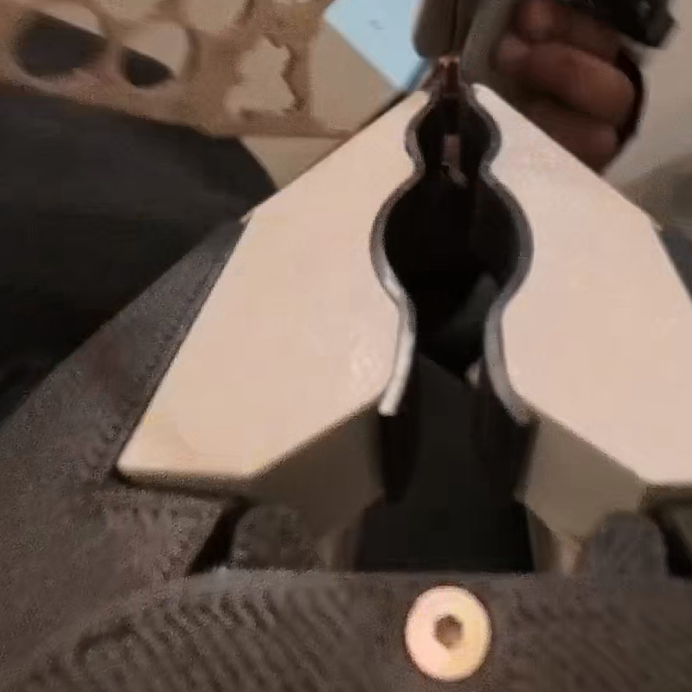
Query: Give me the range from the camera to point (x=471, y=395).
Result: Roughly 0.305m.
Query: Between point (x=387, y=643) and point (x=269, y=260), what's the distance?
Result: It comes to 0.048m.
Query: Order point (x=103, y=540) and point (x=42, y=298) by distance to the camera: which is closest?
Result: Point (x=103, y=540) is closer.
